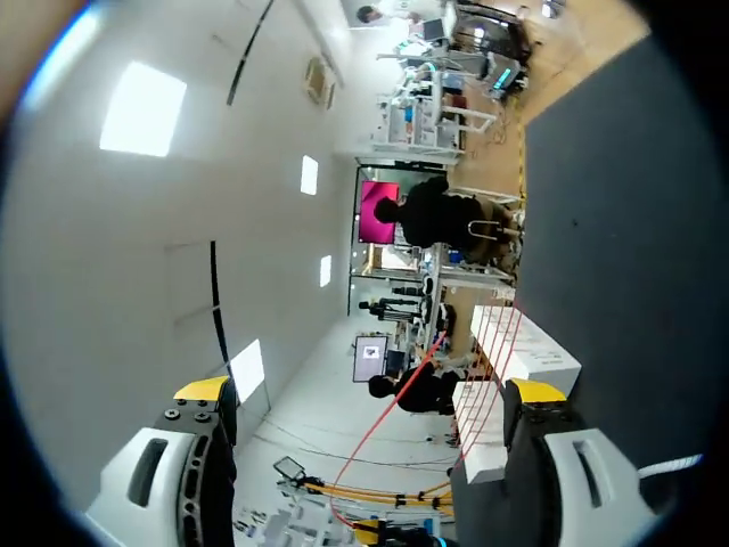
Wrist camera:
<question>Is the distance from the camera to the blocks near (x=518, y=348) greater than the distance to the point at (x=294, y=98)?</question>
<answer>no</answer>
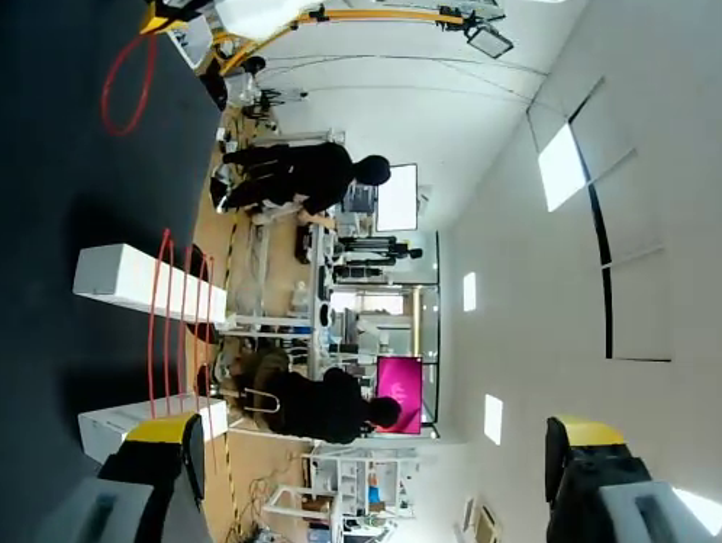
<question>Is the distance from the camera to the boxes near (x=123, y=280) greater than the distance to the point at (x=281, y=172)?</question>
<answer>no</answer>
